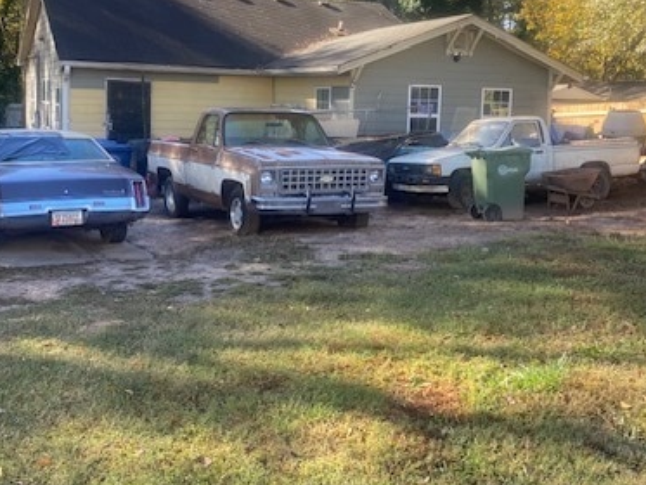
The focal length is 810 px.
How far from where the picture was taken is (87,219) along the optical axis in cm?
918

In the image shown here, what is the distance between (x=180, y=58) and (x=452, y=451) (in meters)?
18.0

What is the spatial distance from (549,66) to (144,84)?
10.4 meters

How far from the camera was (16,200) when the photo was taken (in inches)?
349

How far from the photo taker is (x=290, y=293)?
737 centimetres

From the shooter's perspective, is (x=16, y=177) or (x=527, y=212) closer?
(x=16, y=177)

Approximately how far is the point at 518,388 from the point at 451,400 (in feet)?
1.49

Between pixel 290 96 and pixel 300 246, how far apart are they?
38.8ft

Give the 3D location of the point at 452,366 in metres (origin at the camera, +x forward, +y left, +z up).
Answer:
(5.28, -0.84, -0.79)

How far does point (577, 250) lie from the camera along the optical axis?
945 cm

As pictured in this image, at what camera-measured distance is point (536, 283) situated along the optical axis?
25.1 ft

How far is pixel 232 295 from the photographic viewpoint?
24.2 ft

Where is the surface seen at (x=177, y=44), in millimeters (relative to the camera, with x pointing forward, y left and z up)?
(21206, 3818, 5211)

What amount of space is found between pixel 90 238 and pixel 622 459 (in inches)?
324

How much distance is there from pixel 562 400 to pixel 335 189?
6262mm

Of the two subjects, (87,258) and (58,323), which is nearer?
(58,323)

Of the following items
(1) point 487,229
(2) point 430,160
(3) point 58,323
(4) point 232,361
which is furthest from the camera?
(2) point 430,160

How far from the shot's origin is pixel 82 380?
5021 mm

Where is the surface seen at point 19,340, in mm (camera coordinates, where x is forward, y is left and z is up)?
(5921, 2151, -688)

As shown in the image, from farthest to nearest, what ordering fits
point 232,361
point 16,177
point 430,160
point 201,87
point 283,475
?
1. point 201,87
2. point 430,160
3. point 16,177
4. point 232,361
5. point 283,475

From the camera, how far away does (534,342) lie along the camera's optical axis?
583 cm

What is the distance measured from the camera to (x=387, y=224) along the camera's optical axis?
12188 mm

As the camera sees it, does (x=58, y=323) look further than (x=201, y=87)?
No
